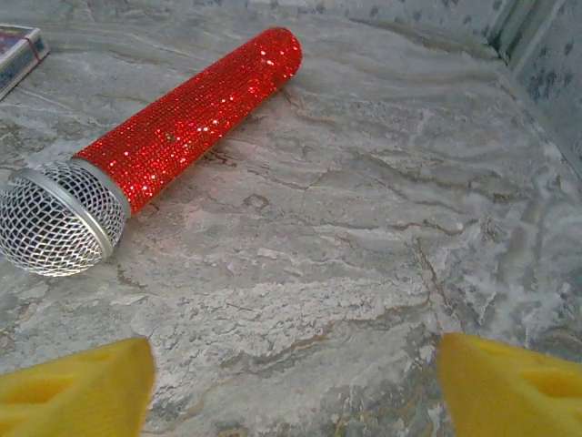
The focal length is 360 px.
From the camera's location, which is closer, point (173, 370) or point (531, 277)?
point (173, 370)

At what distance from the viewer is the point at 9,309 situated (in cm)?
15.9

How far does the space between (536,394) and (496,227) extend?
0.595 ft

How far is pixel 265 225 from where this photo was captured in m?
0.202

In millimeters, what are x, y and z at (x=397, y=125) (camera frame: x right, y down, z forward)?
(82, -72, 274)

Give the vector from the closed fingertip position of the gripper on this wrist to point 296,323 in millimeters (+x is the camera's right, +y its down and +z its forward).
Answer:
(1, 14, 76)

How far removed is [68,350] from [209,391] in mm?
64

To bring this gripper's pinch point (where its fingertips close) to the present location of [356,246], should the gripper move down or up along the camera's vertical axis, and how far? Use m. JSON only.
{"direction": "up", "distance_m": 0.020}

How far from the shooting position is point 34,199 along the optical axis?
0.140 meters

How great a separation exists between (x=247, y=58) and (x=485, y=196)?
18.4 cm

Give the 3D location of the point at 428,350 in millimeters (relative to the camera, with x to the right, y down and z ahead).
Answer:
(65, 62, 167)

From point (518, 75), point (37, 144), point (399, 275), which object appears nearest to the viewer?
point (399, 275)

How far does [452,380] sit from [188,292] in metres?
0.124

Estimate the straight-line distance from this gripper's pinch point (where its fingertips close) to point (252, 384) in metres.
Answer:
0.070

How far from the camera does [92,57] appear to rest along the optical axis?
0.288 metres

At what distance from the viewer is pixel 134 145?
176 millimetres

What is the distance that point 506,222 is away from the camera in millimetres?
223

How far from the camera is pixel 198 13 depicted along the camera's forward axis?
354mm

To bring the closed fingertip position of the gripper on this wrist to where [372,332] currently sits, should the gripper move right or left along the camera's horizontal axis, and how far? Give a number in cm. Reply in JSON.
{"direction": "right", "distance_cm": 3.7}

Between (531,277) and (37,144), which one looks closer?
(531,277)

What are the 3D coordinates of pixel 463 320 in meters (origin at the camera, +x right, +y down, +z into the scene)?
(0.087, 0.051, 0.179)

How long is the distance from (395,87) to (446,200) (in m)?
0.127

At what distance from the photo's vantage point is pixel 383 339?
16.8 centimetres

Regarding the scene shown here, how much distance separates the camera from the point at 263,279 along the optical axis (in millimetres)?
182

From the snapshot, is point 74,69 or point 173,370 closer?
point 173,370

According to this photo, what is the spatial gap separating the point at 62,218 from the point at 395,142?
0.213 meters

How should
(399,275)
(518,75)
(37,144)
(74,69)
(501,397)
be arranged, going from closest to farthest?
(501,397)
(399,275)
(37,144)
(74,69)
(518,75)
